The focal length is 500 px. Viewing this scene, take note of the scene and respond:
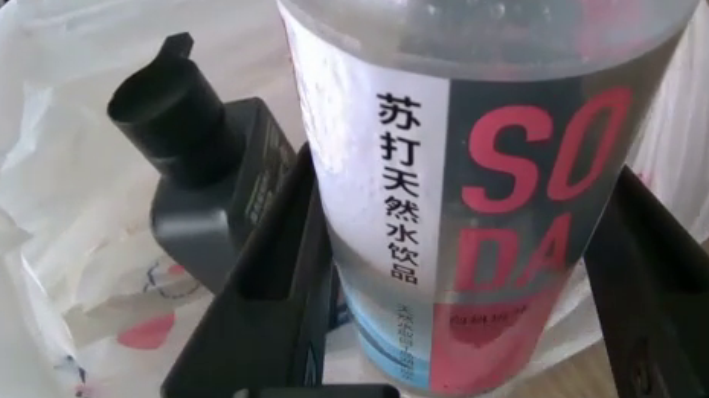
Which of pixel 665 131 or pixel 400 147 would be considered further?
pixel 665 131

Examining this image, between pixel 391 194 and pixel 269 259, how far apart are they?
2.9cm

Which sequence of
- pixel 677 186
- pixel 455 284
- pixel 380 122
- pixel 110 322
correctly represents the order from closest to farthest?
pixel 380 122 → pixel 455 284 → pixel 677 186 → pixel 110 322

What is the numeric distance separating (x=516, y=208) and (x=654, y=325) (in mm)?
28

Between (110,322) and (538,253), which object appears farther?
(110,322)

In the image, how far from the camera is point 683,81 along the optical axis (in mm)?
199

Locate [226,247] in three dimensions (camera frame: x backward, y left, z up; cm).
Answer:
(-18.0, 4.4, -1.7)

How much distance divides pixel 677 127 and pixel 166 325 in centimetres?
25.2

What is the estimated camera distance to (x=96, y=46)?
0.698 feet

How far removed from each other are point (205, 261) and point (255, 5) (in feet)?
0.367

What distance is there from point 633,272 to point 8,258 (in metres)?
0.260

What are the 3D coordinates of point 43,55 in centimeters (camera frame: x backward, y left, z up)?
(-20.7, 12.2, 5.7)

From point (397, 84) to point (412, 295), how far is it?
4.5 centimetres

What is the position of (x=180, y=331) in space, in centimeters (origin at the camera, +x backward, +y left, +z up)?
(-25.2, 8.2, -6.3)

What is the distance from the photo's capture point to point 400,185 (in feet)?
0.224

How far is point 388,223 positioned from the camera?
0.076 metres

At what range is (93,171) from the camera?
0.262 m

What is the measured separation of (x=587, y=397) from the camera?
188 mm

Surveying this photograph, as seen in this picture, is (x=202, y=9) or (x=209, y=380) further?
(x=202, y=9)

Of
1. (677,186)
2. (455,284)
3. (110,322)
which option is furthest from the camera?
(110,322)

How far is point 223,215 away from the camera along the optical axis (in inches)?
6.67

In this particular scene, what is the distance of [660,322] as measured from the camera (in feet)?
0.226

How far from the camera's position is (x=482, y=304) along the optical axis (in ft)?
0.287
